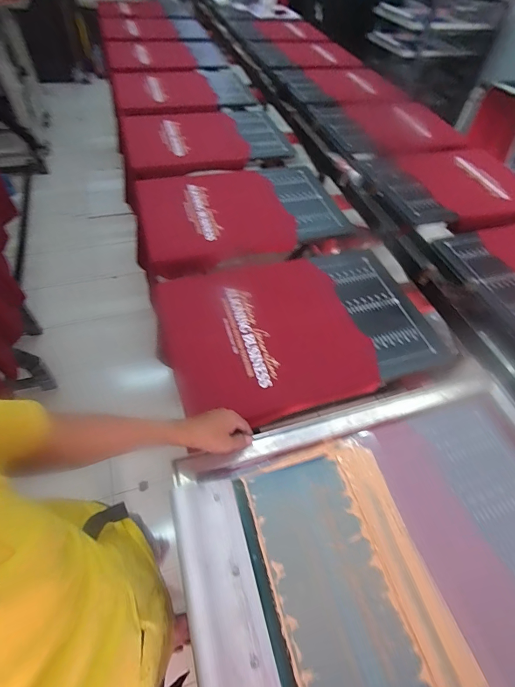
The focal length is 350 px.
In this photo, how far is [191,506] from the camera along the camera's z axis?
1.672 ft

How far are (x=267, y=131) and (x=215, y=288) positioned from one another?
851 mm

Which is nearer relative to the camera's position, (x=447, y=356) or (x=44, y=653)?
(x=44, y=653)

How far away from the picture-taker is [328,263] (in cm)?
92.1

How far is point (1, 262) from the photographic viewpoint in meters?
1.038

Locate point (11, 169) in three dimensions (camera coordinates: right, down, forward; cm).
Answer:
(-156.1, -110.8, 220.6)

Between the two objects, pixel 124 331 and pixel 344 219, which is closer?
pixel 344 219

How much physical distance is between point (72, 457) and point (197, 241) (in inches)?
24.94

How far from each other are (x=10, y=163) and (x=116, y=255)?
41.48 inches

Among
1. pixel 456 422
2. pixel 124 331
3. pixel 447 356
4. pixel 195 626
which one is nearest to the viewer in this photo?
pixel 195 626

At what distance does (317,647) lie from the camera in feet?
1.544

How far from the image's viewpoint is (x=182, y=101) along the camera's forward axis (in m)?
1.411

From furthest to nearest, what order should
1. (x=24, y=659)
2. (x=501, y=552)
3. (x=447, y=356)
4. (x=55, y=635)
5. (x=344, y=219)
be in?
(x=344, y=219) > (x=447, y=356) > (x=501, y=552) > (x=55, y=635) > (x=24, y=659)

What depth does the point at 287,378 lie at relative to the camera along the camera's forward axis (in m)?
0.708

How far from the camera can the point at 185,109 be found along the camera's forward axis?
1.382 metres

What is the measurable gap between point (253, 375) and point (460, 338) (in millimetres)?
505

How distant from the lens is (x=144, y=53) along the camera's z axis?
1791 mm

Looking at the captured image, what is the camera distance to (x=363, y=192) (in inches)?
43.90

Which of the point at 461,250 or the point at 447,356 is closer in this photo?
the point at 447,356

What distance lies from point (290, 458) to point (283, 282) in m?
0.442

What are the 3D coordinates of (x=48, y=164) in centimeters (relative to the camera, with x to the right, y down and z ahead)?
(-140.5, -120.1, 233.5)

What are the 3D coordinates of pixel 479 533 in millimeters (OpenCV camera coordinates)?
(364, 312, 570)

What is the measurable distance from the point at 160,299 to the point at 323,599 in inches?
25.88
